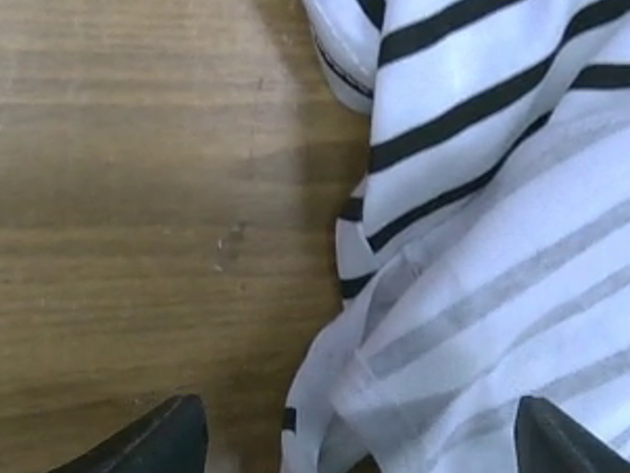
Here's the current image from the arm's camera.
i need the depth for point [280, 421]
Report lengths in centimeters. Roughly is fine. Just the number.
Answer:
19
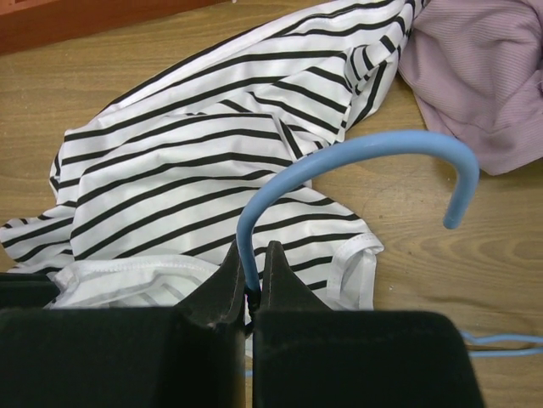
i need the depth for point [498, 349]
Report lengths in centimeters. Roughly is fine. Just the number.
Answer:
24
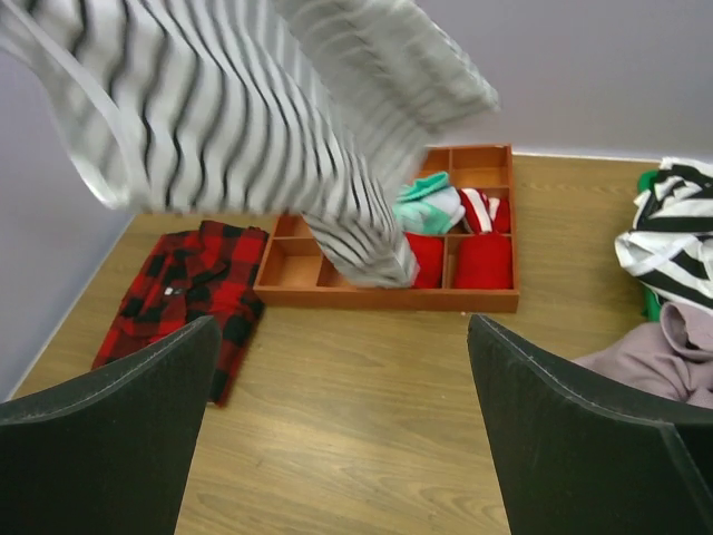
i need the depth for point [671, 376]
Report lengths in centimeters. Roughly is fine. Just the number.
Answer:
40
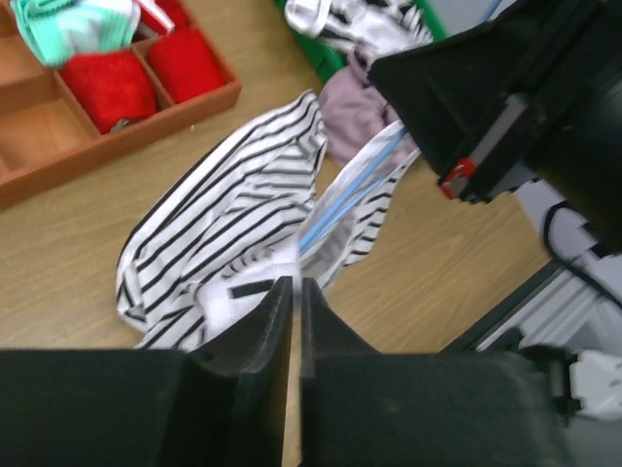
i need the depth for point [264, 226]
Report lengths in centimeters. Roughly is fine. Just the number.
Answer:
42
